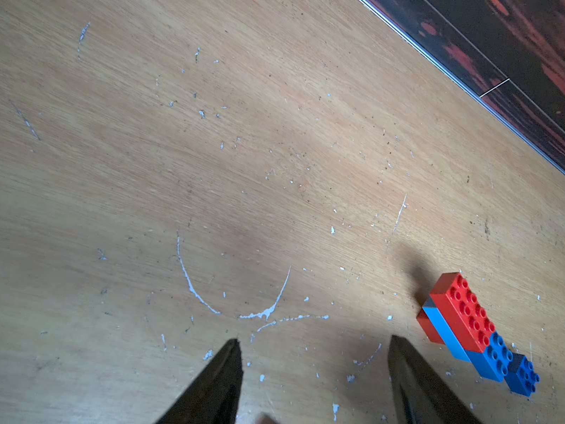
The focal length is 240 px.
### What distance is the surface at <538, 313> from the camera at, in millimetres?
It's roughly 326 mm from the lens.

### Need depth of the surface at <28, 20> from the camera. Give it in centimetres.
The camera is 21 cm from the surface at <28, 20>.

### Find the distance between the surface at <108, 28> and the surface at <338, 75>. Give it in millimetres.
It comes to 243 mm.

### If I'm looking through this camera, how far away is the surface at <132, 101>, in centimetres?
Around 22 cm.

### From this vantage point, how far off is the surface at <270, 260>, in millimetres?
Maybe 221 mm.

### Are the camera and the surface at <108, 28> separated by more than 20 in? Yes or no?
no

